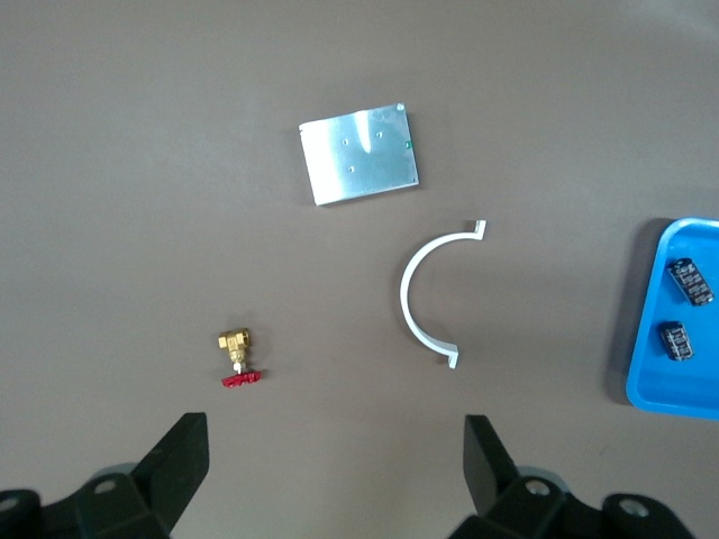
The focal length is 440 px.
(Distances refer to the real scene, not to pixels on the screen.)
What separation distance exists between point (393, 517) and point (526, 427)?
0.24m

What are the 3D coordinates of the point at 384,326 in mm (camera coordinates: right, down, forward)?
(30, 72, 602)

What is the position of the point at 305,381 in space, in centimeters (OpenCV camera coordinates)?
(-8.2, 15.1, 61.4)

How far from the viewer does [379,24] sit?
1.786ft

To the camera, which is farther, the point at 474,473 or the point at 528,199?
the point at 528,199

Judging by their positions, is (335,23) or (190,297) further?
(190,297)

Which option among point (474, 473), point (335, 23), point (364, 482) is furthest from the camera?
point (364, 482)

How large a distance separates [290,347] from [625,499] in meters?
0.54

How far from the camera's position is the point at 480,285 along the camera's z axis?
1.943 ft

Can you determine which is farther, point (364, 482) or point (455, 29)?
point (364, 482)

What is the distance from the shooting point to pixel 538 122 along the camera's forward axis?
561mm

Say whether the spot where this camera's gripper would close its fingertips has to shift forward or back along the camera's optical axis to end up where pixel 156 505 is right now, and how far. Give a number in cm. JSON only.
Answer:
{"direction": "back", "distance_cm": 4.9}

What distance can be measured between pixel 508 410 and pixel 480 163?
0.35 m

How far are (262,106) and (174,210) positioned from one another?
18.1 centimetres

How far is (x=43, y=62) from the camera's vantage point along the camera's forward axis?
0.55 metres

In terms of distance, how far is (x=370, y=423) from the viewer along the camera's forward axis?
0.62m

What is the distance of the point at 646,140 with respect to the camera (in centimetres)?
56.3

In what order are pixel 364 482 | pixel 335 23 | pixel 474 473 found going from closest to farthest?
1. pixel 474 473
2. pixel 335 23
3. pixel 364 482

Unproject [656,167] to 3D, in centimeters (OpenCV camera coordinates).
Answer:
(38.6, -14.0, 56.8)

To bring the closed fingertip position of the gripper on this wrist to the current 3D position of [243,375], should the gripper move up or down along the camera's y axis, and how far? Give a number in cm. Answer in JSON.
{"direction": "down", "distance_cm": 7.5}

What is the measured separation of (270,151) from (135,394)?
0.39 meters

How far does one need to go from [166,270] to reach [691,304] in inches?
28.32

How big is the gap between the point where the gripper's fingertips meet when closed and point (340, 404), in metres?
0.47

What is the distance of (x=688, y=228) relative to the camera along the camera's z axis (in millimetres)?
552

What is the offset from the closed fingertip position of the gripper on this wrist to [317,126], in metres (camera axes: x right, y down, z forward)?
(-0.045, -0.241, 0.361)

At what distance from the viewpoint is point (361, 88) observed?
55.6 cm

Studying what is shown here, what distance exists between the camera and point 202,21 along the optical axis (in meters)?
0.55
